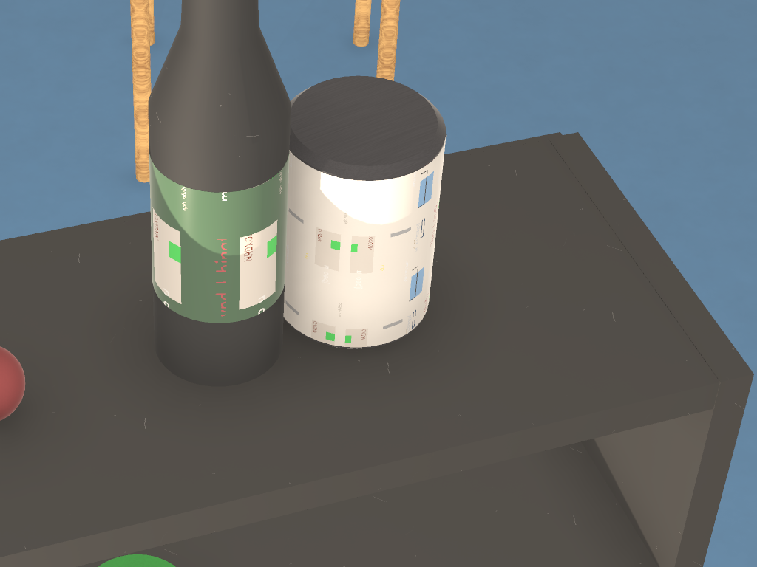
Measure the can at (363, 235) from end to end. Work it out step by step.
True span ≈ 12.6 cm
Edges: (360, 348), (369, 76)
Span in the image = sqrt((369 - 360)^2 + (348 - 76)^2) = 272 px
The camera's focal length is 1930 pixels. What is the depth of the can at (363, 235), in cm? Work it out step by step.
Distance from the camera = focal length * true span / span in the image = 1930 * 12.6 / 272 = 89.4 cm
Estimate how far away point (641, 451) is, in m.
1.005
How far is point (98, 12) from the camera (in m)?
3.475
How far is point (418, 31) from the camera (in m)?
3.491
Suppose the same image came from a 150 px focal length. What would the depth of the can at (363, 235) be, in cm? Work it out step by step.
Distance from the camera = focal length * true span / span in the image = 150 * 12.6 / 272 = 6.9 cm
